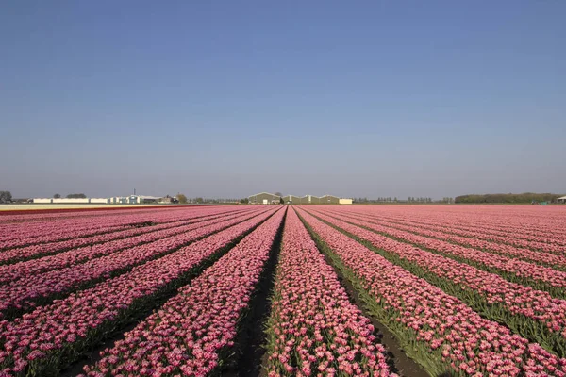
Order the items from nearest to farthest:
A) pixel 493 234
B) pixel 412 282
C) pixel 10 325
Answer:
pixel 10 325 < pixel 412 282 < pixel 493 234

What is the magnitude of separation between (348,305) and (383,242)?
9.43 meters

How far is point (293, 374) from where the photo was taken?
412 cm

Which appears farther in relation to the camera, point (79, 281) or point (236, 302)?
point (79, 281)

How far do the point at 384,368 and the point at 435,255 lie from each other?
28.9ft

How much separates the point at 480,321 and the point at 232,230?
15.8 metres

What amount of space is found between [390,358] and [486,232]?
19474 mm

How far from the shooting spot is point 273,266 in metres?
11.7

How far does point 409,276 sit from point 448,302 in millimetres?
2089

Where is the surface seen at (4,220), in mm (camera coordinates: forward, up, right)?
(29172, -3136, -27666)

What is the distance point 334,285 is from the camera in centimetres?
761

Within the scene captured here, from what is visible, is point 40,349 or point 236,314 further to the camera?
point 236,314

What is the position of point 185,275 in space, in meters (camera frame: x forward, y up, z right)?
(9.23, -2.74, -3.06)

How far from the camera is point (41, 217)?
3406 cm

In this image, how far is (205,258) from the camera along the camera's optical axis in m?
11.1

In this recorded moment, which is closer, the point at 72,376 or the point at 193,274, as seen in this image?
the point at 72,376

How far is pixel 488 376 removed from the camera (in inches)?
152

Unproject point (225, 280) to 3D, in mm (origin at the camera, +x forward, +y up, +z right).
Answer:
(8156, -2552, -1584)

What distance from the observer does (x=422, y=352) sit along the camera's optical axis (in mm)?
4754

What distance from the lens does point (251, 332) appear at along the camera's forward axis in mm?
6105

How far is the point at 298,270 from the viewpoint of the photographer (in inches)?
376

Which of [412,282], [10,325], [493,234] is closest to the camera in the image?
[10,325]

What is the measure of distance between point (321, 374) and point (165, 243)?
12.2m
